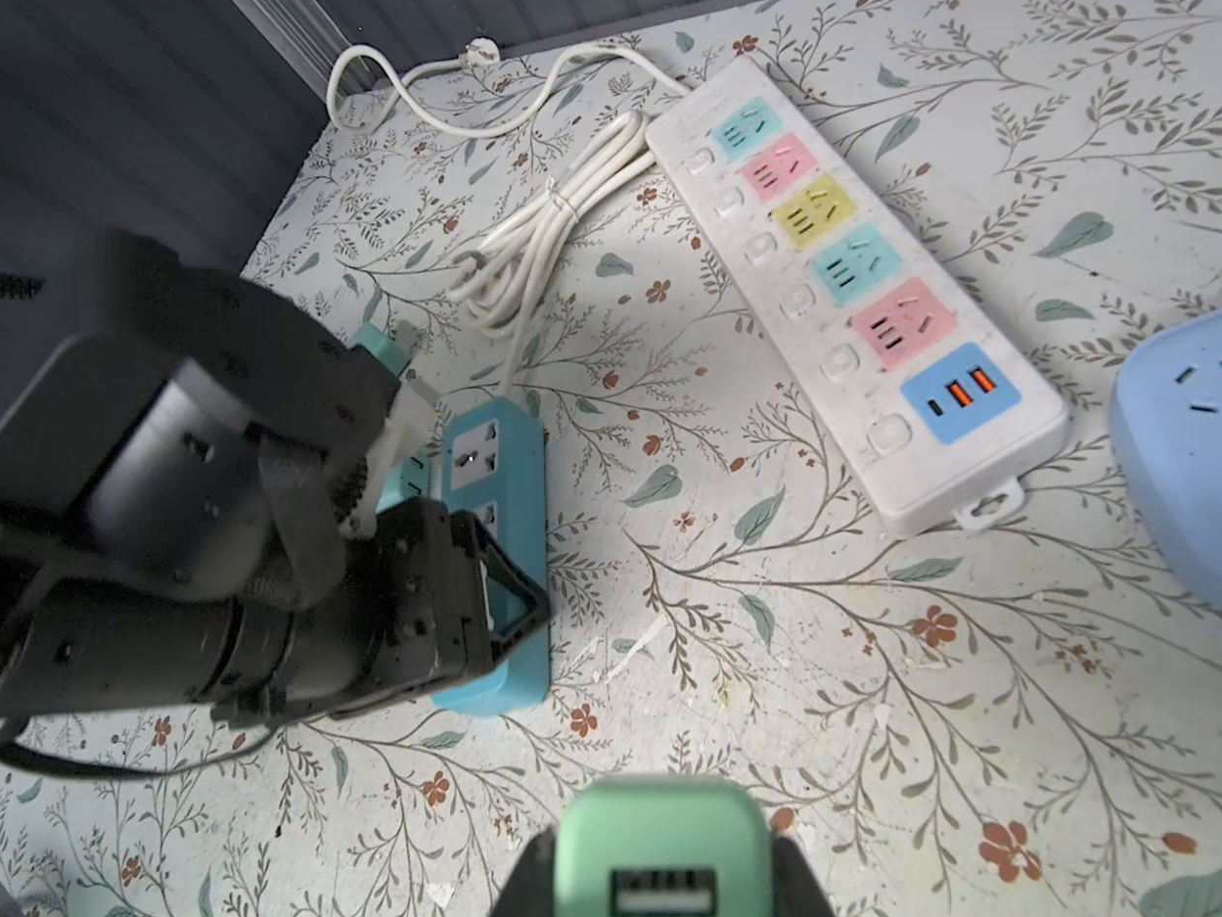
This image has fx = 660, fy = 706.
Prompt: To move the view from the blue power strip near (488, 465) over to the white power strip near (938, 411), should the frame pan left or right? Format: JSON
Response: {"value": "right"}

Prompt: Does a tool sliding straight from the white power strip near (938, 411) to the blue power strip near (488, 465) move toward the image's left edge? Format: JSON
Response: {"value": "yes"}

